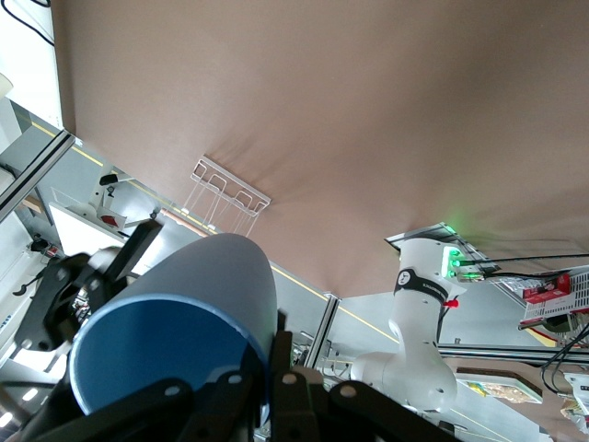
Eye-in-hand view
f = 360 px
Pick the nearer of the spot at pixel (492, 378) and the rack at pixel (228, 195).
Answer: The rack at pixel (228, 195) is nearer the lens.
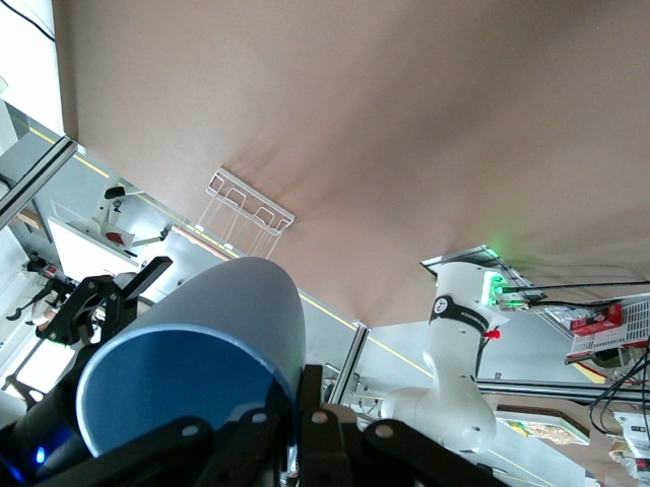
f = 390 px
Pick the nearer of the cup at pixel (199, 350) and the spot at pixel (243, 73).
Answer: The cup at pixel (199, 350) is nearer the lens.
